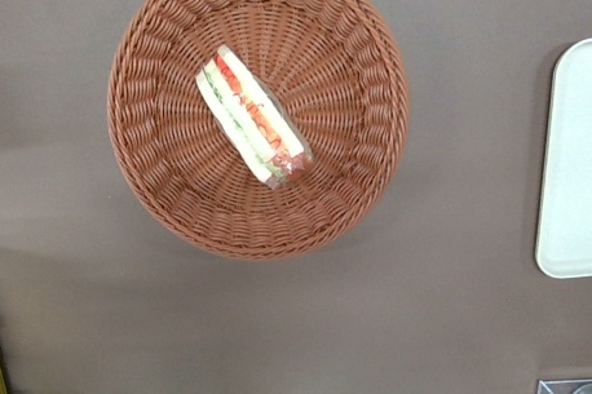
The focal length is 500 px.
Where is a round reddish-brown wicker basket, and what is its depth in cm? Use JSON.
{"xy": [163, 185], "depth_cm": 53.4}
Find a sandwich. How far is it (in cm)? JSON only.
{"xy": [253, 115], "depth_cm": 44.5}
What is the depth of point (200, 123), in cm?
53.1
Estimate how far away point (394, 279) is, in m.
0.606
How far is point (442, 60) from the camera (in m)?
0.521
